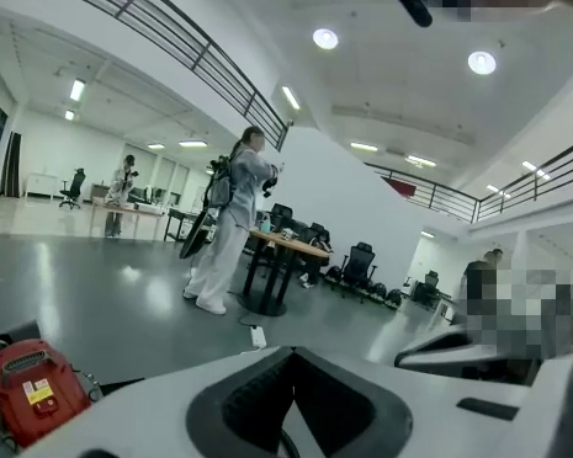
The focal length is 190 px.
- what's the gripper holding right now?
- it doesn't look like it's holding anything.
- Distance of the table at pixel 285,244 from the lens (meters)?
- 1.46 m
- I'd like the distance from the camera to point 409,336. Use meters.
- 2.10 m
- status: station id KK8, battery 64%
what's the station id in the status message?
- KK8
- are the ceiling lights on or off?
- the ceiling lights are on.
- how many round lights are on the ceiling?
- two
